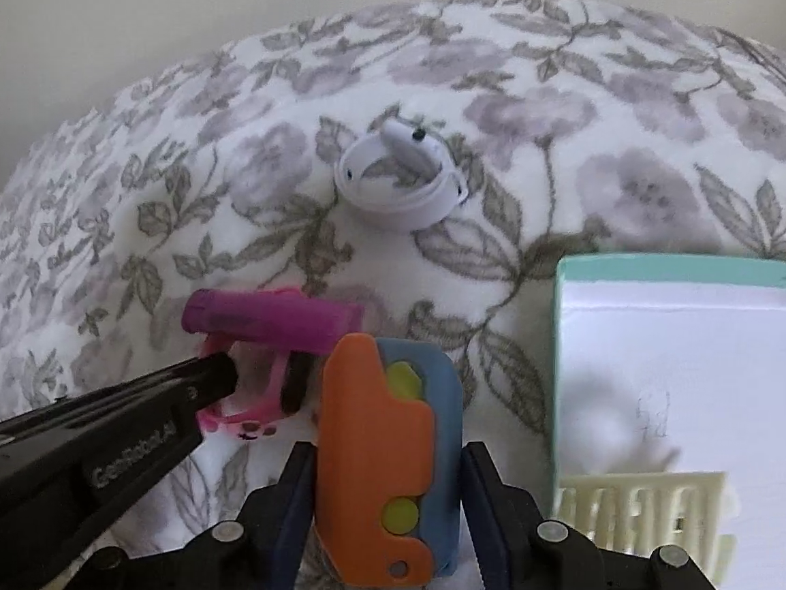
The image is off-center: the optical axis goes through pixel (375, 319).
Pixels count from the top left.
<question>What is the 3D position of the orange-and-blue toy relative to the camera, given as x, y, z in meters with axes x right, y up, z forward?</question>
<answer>[0.001, -0.026, 0.103]</answer>
